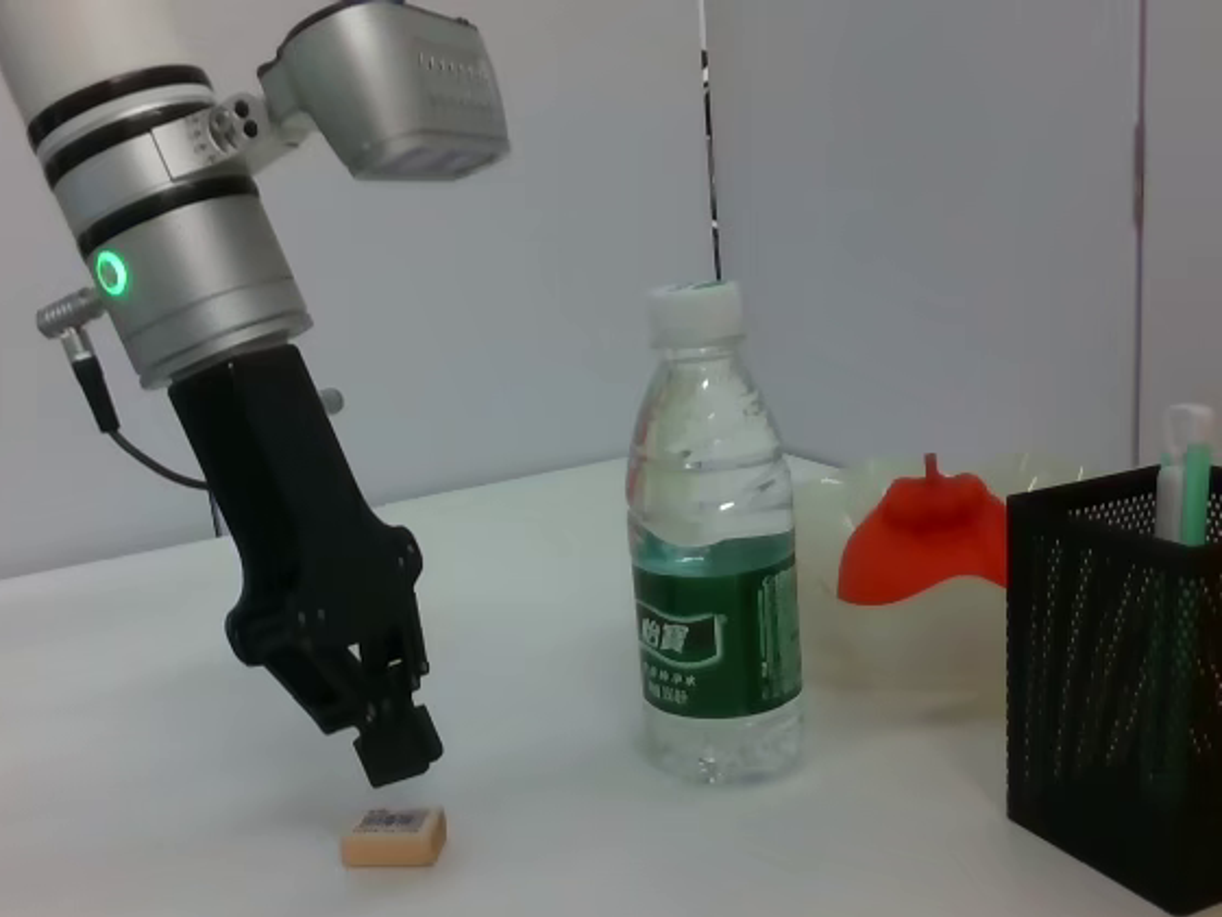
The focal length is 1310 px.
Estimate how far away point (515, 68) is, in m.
0.924
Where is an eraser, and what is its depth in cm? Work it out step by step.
Location: (397, 837)
Edge pixels: (343, 837), (445, 837)
Apparent span = 445 − 343 = 102 px
Actual span ≈ 3.4 cm
Depth = focal length × actual span ÷ apparent span = 1310 × 3.4 ÷ 102 = 43.7 cm
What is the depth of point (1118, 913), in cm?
37.9
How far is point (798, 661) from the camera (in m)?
0.478
